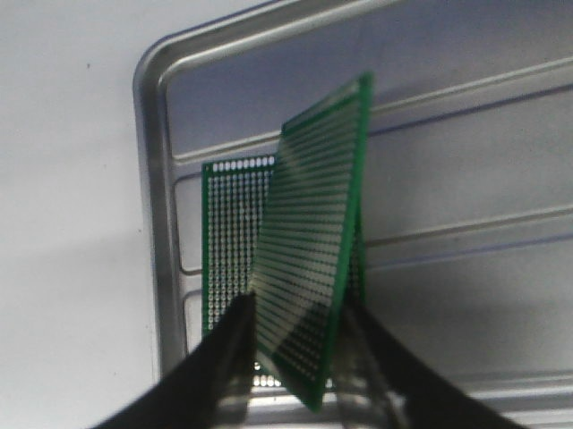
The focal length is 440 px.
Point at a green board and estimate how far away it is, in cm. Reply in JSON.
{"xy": [299, 273], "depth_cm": 11.9}
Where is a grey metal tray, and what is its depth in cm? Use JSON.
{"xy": [468, 189], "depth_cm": 14.3}
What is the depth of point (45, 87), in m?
0.210
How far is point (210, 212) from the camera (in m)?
0.169
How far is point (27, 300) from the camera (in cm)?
19.4
